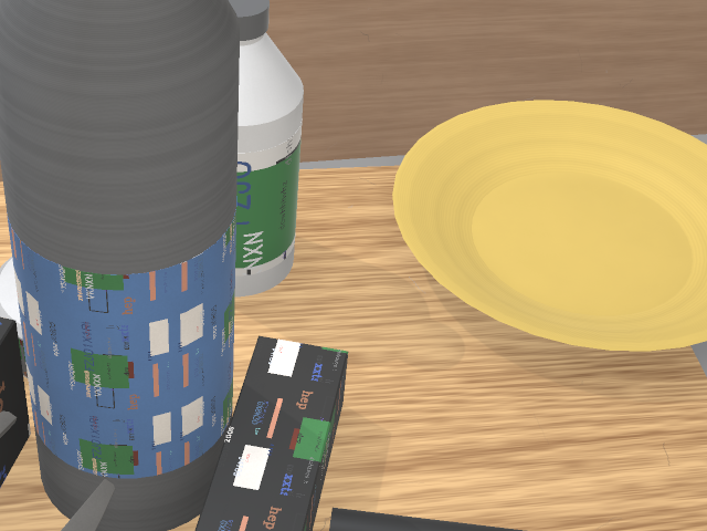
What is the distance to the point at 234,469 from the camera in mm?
560

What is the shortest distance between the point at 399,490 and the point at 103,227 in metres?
0.22

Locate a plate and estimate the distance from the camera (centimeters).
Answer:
(589, 225), 76.1 centimeters

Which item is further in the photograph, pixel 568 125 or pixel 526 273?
pixel 568 125

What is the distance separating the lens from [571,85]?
125.2cm

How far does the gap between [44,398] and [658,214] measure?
40.0 centimetres

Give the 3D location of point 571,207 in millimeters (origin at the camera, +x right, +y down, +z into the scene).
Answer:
(130, -35, 772)

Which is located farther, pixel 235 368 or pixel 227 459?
pixel 235 368

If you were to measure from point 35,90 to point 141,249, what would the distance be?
7.2 centimetres

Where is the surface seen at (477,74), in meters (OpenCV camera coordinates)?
(0.117, -0.180, 1.219)

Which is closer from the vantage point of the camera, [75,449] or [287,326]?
[75,449]

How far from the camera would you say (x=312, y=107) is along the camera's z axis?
1203 mm

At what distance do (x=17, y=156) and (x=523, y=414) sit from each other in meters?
0.30

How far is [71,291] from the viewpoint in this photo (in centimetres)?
48.2

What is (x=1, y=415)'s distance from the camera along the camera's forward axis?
0.50 meters

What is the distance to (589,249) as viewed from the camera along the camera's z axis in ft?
2.44

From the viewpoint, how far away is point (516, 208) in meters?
0.77

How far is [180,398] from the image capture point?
0.53m
